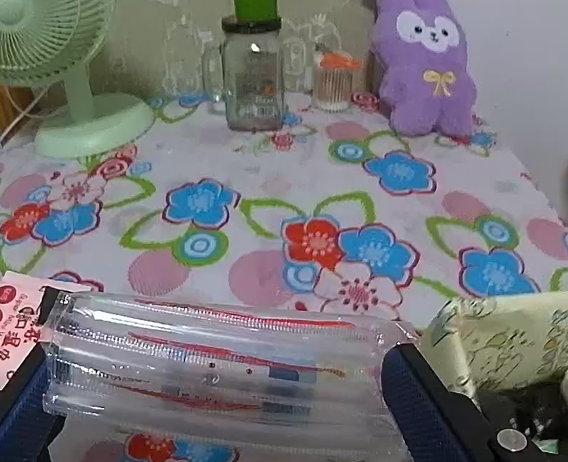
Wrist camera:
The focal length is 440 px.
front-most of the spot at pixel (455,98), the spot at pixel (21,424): spot at pixel (21,424)
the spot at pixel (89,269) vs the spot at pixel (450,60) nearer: spot at pixel (89,269)
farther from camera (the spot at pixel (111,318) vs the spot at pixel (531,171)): spot at pixel (531,171)
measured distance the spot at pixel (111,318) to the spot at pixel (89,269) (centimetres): 26.7
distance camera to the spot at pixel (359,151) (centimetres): 50.5
